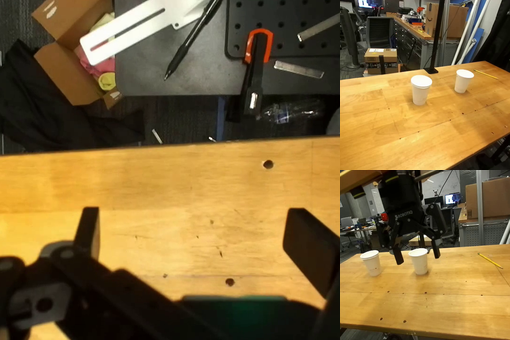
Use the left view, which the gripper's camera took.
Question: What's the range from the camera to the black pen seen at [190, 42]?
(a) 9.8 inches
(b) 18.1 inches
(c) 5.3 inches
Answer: b

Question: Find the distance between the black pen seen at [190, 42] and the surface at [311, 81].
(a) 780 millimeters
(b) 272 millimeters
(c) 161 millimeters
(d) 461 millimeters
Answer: c

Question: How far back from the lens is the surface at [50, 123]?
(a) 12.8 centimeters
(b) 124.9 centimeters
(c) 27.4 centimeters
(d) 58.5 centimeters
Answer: b

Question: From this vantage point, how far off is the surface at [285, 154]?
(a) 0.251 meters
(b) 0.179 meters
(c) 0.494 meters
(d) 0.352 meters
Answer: d

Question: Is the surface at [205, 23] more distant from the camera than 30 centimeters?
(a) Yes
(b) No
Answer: a

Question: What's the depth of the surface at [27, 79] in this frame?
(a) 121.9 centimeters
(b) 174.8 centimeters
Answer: a

